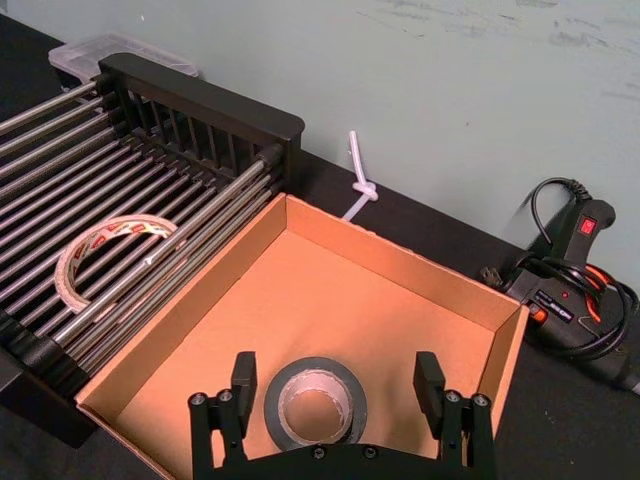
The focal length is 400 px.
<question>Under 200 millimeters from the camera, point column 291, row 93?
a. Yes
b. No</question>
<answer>b. No</answer>
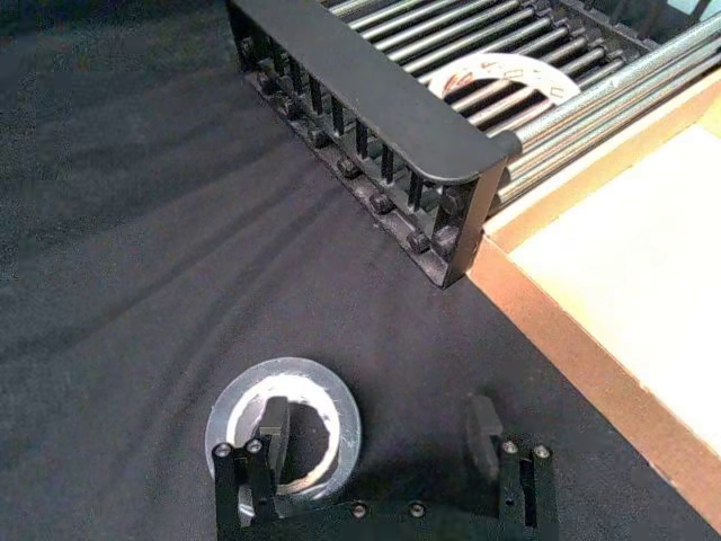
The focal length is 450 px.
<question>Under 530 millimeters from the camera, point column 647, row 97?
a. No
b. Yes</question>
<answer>b. Yes</answer>
